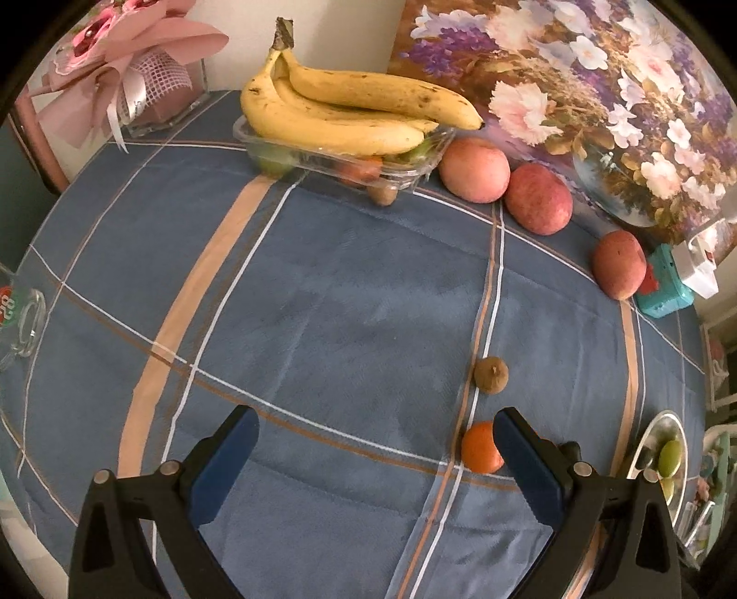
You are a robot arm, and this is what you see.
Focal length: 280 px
I'm checking: the spot at pixel (206, 186) further than 0.1 meters from the camera? True or false?
Answer: True.
distance from camera to the banana tray? Reply in plain English.
Answer: 0.197 meters.
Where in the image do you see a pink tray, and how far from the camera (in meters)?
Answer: I can't answer that: there isn't a pink tray in the photo.
From where this photo was taken, how far away is the spot at pixel (505, 472)? Reply in plain English.
Answer: It's 0.174 meters away.
